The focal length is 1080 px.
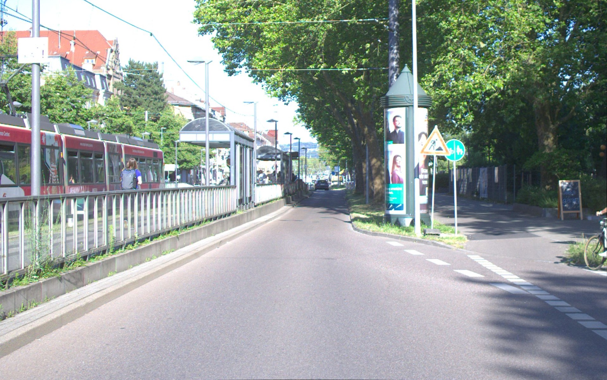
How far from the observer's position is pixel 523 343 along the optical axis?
36.5 feet

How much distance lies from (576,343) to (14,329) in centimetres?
569

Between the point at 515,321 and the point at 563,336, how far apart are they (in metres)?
1.30

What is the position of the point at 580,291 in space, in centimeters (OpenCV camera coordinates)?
(430, 161, 1669)

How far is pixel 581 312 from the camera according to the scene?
1381 cm

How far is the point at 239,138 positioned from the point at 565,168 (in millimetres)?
12836

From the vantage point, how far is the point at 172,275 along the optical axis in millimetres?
17631

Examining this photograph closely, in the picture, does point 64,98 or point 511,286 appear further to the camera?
point 64,98

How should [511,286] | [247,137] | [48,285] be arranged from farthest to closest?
[247,137], [511,286], [48,285]

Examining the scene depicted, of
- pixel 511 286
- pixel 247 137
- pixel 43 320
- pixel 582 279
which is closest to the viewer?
pixel 43 320

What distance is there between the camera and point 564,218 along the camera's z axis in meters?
39.7

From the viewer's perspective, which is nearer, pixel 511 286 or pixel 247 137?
pixel 511 286

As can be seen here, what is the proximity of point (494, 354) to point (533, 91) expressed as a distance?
117 feet

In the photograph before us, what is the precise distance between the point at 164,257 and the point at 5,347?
9.68 meters

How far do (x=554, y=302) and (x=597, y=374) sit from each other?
18.9 feet

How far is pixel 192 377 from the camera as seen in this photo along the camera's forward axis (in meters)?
9.09

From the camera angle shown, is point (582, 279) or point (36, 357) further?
point (582, 279)

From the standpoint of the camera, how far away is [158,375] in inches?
359

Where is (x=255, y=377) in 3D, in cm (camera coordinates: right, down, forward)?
(-39, 159, 909)

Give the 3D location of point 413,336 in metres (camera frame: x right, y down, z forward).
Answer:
(1.18, 1.58, 11.46)

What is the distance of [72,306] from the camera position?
12896mm

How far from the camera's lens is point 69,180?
35.6m

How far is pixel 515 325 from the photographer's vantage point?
41.0 feet
